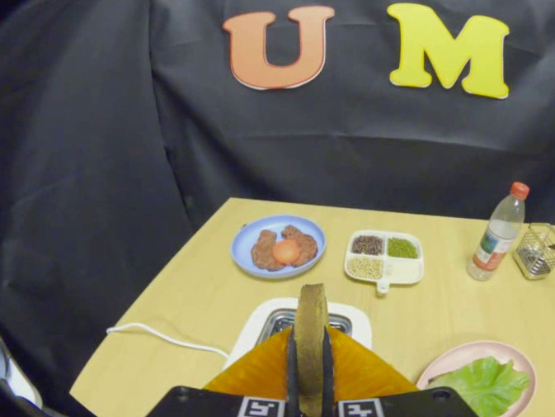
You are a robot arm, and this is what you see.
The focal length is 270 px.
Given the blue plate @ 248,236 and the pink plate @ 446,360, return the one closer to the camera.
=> The pink plate
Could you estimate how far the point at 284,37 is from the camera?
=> About 59 centimeters
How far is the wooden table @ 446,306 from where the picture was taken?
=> About 37 centimeters
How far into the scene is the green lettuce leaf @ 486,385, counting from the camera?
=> About 19 centimeters
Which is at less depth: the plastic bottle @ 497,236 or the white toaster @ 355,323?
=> The white toaster
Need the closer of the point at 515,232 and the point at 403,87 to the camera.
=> The point at 515,232
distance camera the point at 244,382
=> About 8 centimeters
